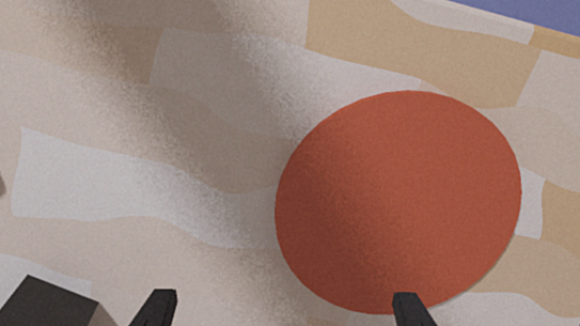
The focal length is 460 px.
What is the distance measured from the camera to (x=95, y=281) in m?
0.179

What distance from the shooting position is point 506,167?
0.165m

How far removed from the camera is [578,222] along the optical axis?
0.594 feet

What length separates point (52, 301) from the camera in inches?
6.74

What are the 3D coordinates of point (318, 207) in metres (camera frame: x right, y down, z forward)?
(0.011, 0.016, 0.167)

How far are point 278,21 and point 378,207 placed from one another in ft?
0.247

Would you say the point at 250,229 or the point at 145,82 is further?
the point at 250,229

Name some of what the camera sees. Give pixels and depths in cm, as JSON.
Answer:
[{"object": "coaster", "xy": [397, 201], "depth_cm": 16.8}, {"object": "block", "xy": [40, 316], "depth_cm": 16.3}]

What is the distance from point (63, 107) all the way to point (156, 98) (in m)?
0.031

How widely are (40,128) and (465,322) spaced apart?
0.600 ft

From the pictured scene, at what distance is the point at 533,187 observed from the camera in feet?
0.571

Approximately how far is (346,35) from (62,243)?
0.418 ft

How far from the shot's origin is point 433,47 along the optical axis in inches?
5.96

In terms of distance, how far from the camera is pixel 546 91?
0.160 m

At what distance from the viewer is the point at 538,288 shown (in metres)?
0.192

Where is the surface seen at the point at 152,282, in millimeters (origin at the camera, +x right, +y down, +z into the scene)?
(-54, 47, 181)
